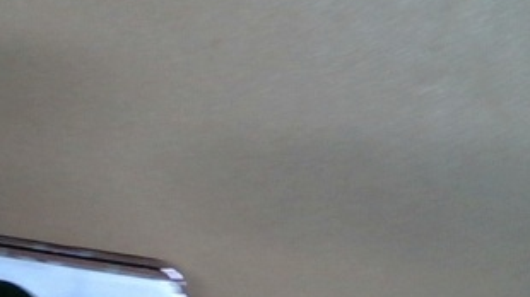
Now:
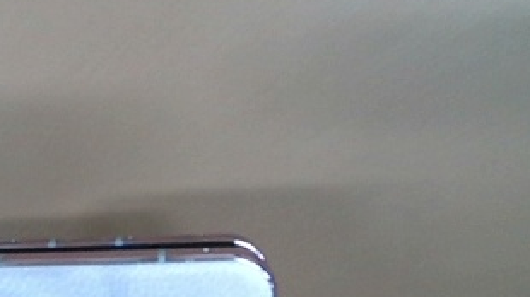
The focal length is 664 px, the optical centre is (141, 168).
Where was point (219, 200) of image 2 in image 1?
[357, 140]
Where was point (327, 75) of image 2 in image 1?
[500, 50]
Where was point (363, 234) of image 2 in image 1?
[478, 216]
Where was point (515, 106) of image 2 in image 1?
out of view
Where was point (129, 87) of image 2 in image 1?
out of view
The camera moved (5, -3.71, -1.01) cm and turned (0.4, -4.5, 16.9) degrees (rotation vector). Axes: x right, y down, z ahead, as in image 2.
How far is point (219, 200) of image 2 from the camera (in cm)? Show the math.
Match in image 1: (357, 140)
Lens distortion: small
Corrected for the turn = (357, 140) rotated by (-0.4, 4.5, -16.9) degrees = (398, 73)
Disparity in x = 398 - 219 = 179 px
Pixels from centre = 398 - 141 = 257 px
Depth = (focal length * move right - pixels from centre * move ahead) / disparity = (664 * 5 - 257 * (-1.01)) / 179 = (3320 - (-259.57)) / 179 = 3579.57 / 179 = 20.0 cm
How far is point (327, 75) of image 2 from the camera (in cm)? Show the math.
Match in image 1: (500, 50)
Lens distortion: small
Corrected for the turn = (500, 50) rotated by (-0.4, 4.5, -16.9) degrees = (517, -62)
Disparity in x = 517 - 327 = 190 px
Pixels from centre = 517 - 141 = 376 px
Depth = (focal length * move right - pixels from centre * move ahead) / disparity = (664 * 5 - 376 * (-1.01)) / 190 = (3320 - (-379.76)) / 190 = 3699.76 / 190 = 19.5 cm
